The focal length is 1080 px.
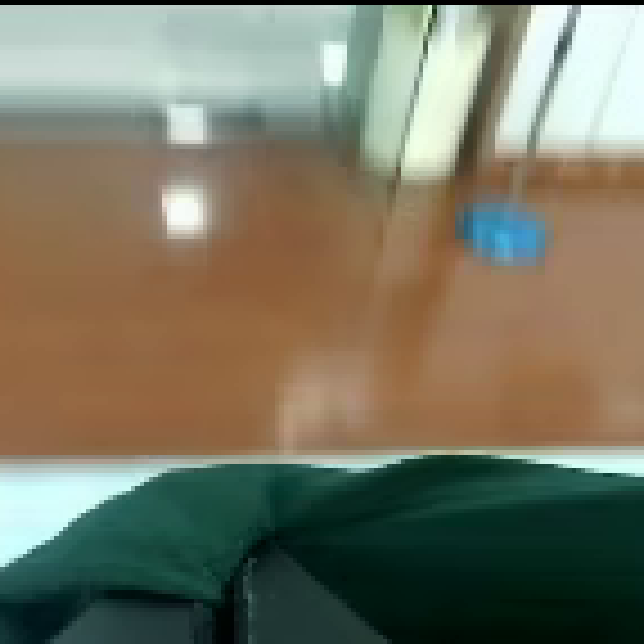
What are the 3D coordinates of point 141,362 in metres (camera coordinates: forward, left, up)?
(1.049, 0.176, -0.039)

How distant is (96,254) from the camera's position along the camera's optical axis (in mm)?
1195

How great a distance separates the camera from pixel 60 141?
1.399 m

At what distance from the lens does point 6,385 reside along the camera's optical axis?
0.989 metres

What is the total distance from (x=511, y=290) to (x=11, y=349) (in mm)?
571

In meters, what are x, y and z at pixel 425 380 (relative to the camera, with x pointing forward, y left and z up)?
(1.098, -0.104, -0.059)

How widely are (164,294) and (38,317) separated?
14.0 centimetres

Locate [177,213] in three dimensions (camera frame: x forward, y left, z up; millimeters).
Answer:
(1295, 172, 129)

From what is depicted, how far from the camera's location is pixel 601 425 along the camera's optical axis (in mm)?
1079

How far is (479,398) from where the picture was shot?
1086mm

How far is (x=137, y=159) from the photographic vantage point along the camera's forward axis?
138.8 cm

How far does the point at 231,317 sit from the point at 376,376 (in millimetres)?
166

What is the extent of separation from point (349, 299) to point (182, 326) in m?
0.197

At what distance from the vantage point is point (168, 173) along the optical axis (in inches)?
54.03

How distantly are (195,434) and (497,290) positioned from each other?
0.447m

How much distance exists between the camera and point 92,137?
4.661 feet

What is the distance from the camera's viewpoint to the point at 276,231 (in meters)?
1.295
